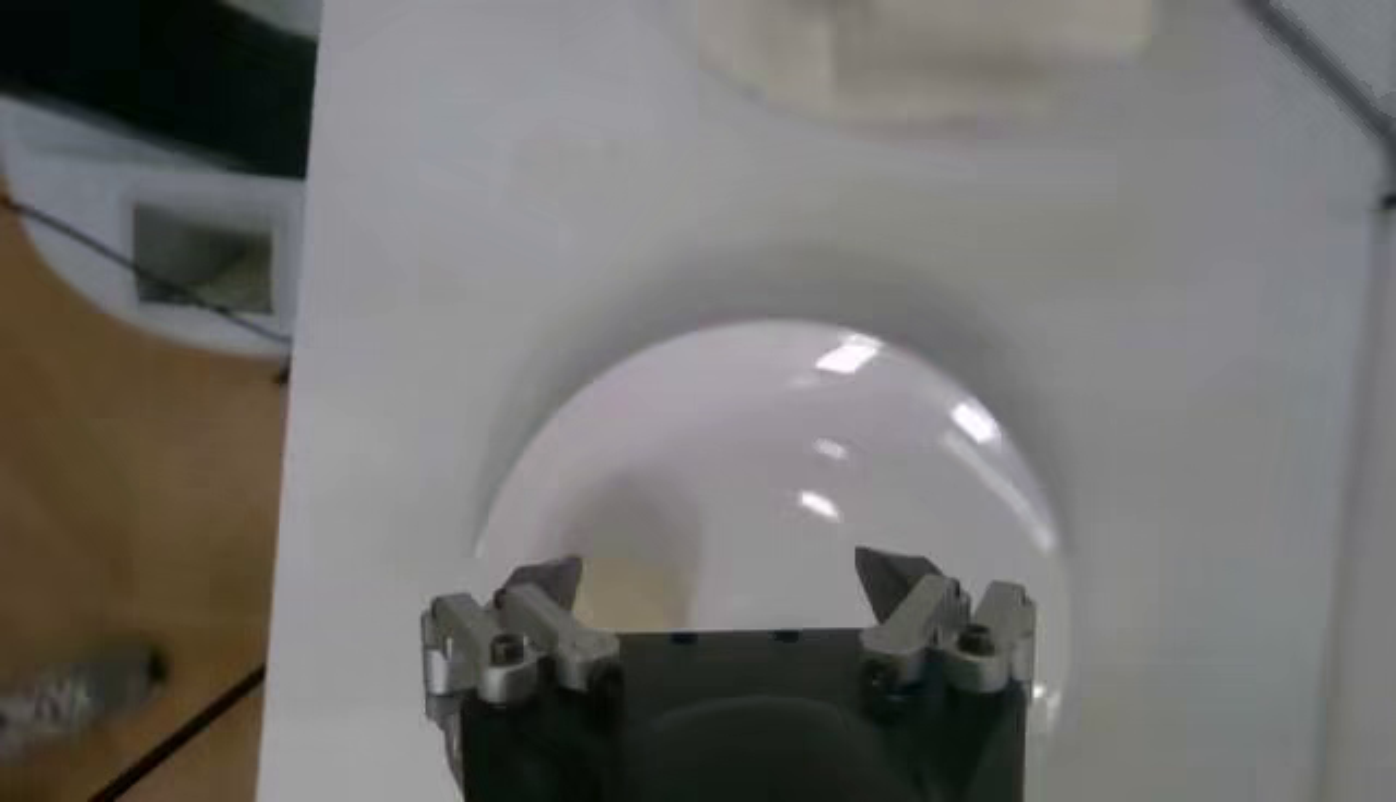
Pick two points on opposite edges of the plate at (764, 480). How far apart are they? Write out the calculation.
Real size ≈ 28.4 cm
Edge pixels: (527, 445), (1057, 533)
Apparent size = √((1057 − 527)² + (533 − 445)²) = 537 px
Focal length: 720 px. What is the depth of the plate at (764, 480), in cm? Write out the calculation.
Distance from the camera = focal length × real size ÷ apparent size = 720 × 28.4 ÷ 537 = 38.1 cm
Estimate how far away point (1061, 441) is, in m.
0.41
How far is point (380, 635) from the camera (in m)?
0.39
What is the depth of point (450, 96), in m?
0.39
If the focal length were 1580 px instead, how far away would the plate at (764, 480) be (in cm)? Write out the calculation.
Distance from the camera = focal length × real size ÷ apparent size = 1580 × 28.4 ÷ 537 = 83.6 cm
